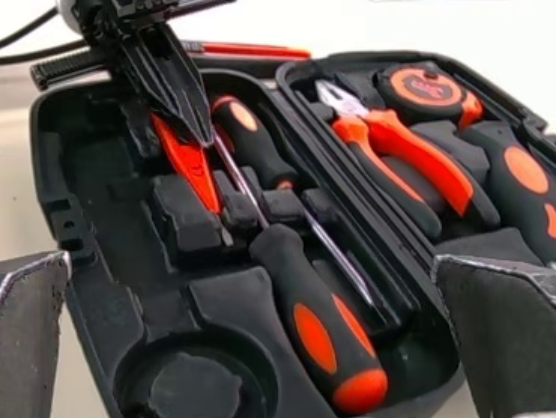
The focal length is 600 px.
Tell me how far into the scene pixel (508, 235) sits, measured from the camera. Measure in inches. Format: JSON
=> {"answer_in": 11.6}
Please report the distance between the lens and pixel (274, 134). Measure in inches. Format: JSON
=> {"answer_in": 13.7}
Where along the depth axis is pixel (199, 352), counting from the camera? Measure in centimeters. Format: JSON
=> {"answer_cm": 22.4}
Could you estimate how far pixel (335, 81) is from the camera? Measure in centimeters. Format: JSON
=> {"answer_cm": 40.3}
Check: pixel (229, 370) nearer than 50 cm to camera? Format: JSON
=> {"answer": true}
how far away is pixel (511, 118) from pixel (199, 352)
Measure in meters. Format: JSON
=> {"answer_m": 0.258}
